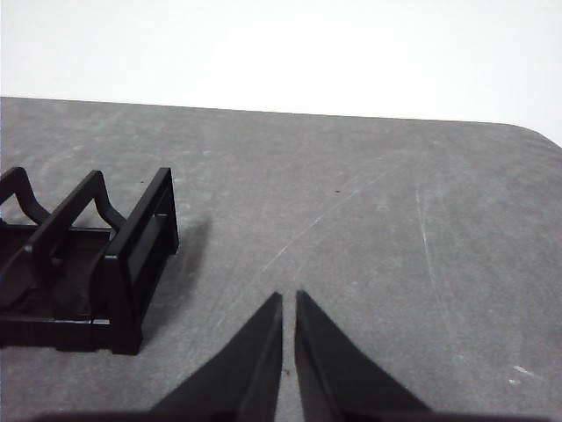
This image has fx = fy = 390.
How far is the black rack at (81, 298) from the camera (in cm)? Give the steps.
True size ~ 12.4 cm
Edge pixels: (89, 174), (89, 350)
Apparent size = 350 - 174 = 176 px
Distance from the camera = focal length * true size / apparent size = 390 * 12.4 / 176 = 27.5 cm
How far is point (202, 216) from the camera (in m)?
0.402
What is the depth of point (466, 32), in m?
0.645
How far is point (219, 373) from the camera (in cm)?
7.7
